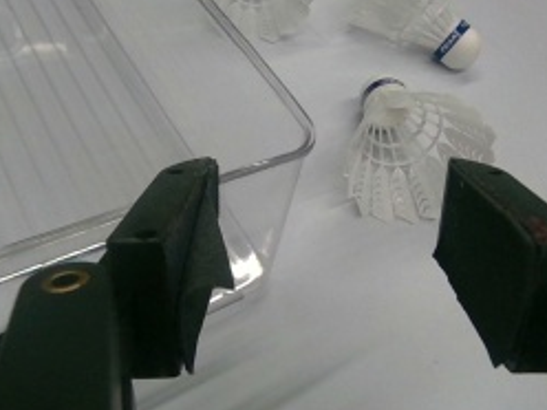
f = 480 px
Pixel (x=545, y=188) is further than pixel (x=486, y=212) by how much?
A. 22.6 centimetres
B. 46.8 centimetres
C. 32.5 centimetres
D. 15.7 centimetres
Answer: D.
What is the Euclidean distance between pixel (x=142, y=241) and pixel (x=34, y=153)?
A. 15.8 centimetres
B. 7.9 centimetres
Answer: A.
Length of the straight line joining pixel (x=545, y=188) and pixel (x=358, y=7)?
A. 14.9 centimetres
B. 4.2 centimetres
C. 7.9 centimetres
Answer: A.
